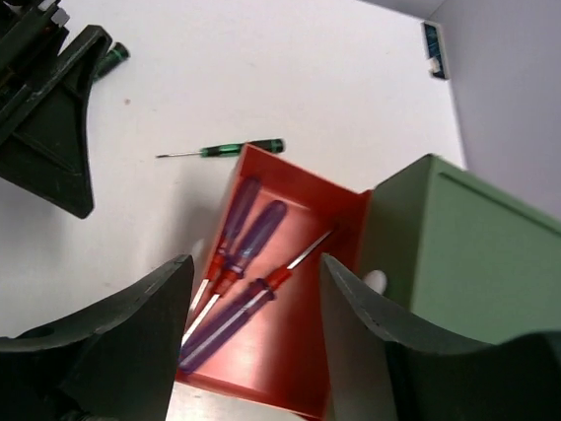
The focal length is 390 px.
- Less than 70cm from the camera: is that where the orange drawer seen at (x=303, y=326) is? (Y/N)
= Y
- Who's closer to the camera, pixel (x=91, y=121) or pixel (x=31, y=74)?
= pixel (x=31, y=74)
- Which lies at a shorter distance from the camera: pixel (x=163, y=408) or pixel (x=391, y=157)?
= pixel (x=163, y=408)
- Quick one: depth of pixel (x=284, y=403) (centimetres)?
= 29.3
